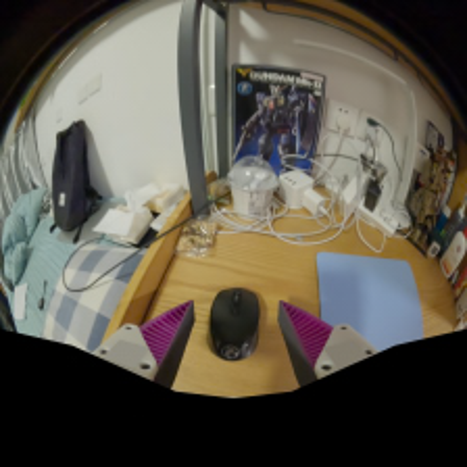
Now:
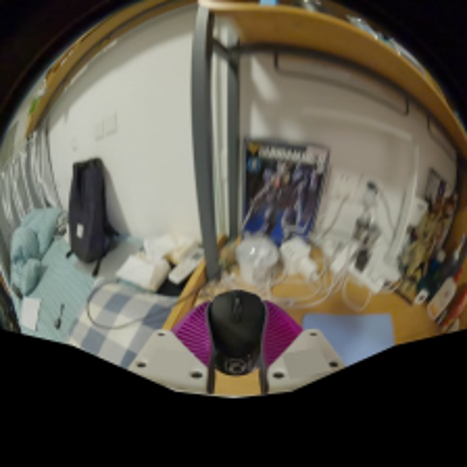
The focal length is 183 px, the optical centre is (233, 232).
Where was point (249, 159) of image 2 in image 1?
[239, 83]
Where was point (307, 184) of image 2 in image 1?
[305, 107]
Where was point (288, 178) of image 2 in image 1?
[284, 99]
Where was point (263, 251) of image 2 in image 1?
[260, 175]
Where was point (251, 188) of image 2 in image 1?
[242, 113]
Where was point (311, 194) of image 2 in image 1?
[310, 119]
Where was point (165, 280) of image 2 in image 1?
[147, 232]
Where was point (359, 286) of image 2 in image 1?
[372, 226]
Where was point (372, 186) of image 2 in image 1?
[372, 123]
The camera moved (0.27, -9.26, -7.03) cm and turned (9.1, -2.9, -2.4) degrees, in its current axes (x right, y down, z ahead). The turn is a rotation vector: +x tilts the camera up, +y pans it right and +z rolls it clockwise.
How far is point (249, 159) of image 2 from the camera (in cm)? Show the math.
Match in image 1: (239, 83)
Lens distortion: too large to triangulate
Estimated depth ≈ 39.1 cm
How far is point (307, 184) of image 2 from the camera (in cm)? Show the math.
Match in image 1: (305, 107)
Lens distortion: too large to triangulate
Estimated depth ≈ 38.5 cm
